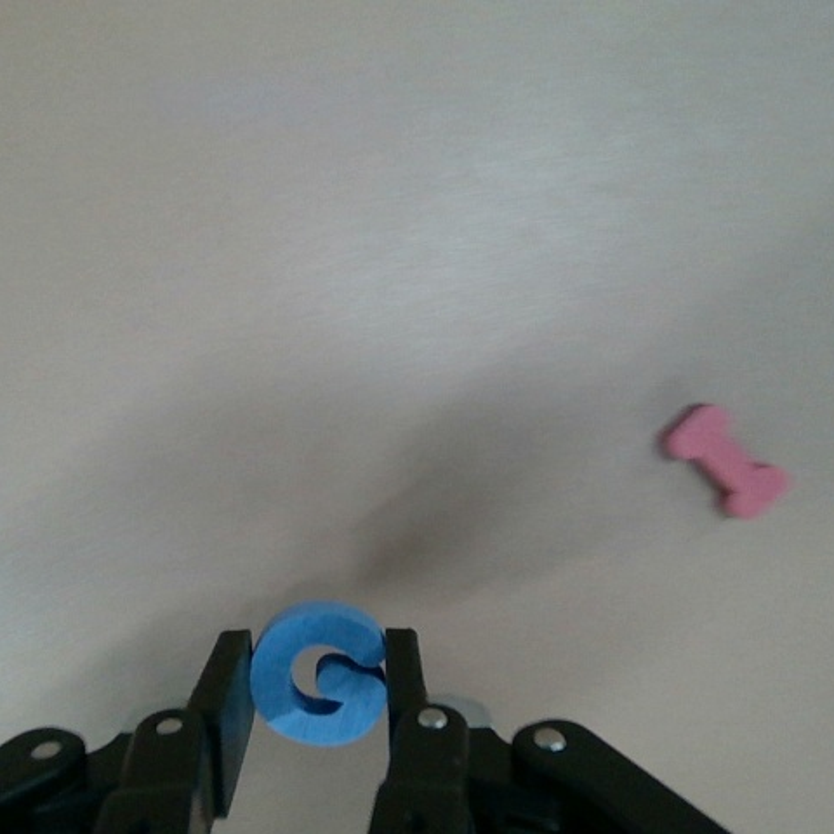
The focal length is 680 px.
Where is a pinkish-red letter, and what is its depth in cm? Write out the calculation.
Pixel: (725, 463)
Edges: (683, 418), (768, 505)
Span in the image = √((768 − 683)² + (505 − 418)²) = 122 px
Actual span ≈ 3.3 cm
Depth = focal length × actual span / span in the image = 680 × 3.3 / 122 = 18.4 cm
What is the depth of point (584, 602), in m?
0.189
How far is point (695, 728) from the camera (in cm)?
19.2
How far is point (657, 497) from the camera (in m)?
0.186
